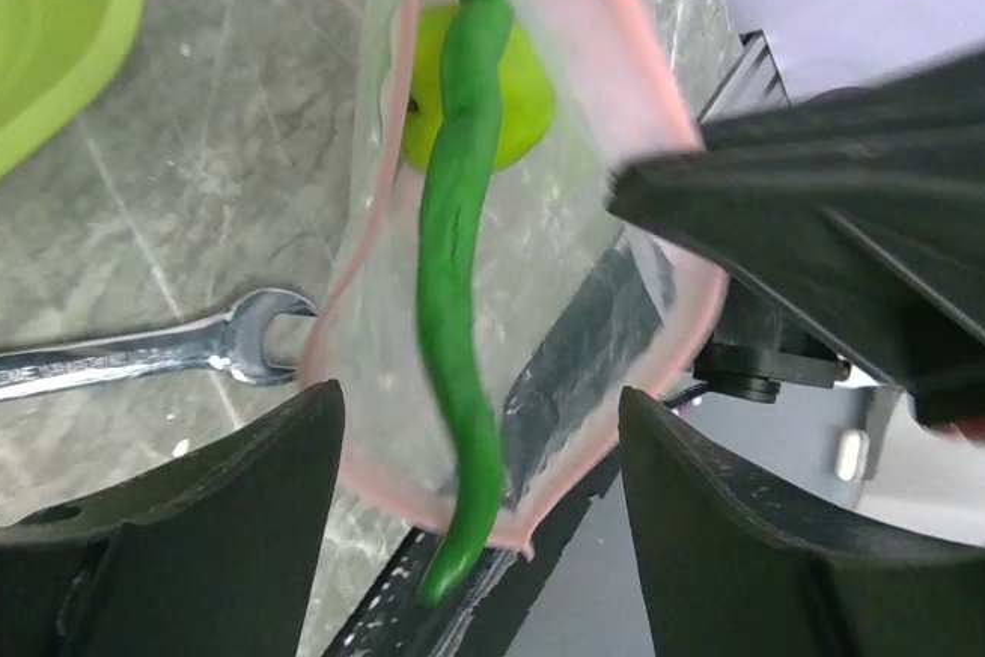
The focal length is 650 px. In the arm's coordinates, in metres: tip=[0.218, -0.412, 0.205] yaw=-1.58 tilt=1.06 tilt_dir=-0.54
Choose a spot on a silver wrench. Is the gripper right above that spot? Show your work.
Silver wrench: at (214, 342)
Where the gripper would land: (211, 347)
Gap right in the image ≈ 0.001 m
Gap up in the image ≈ 0.002 m
Image right, in the arm's axes = (cos(yaw), sin(yaw)) = (cos(-1.58), sin(-1.58)) = (-0.009, -1.000)
Image up, in the arm's axes = (-sin(yaw), cos(yaw)) = (1.000, -0.009)
Move = gap right × image right + gap up × image up = 0.001 × (-0.009, -1.000) + 0.002 × (1.000, -0.009) = (0.002, -0.001) m
New position = tip + move = (0.218, -0.412) + (0.002, -0.001) = (0.220, -0.413) m
Distance to move = √(0.002² + (-0.001)²) = 0.002 m
Lined up (within 0.02 m)? 0.002 < 0.02, so yes
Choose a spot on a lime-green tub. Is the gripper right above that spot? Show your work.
Lime-green tub: at (0, 32)
Where the gripper would land: (211, 347)
Gap right in the image ≈ -0.074 m
Gap up in the image ≈ 0.115 m
Image right, in the arm's axes = (cos(yaw), sin(yaw)) = (cos(-1.58), sin(-1.58)) = (-0.009, -1.000)
Image up, in the arm's axes = (-sin(yaw), cos(yaw)) = (1.000, -0.009)
Move = gap right × image right + gap up × image up = -0.074 × (-0.009, -1.000) + 0.115 × (1.000, -0.009) = (0.116, 0.073) m
New position = tip + move = (0.218, -0.412) + (0.116, 0.073) = (0.334, -0.339) m
Distance to move = √(0.116² + 0.073²) = 0.137 m
Lined up (within 0.02 m)? 0.137 ≥ 0.02, so no
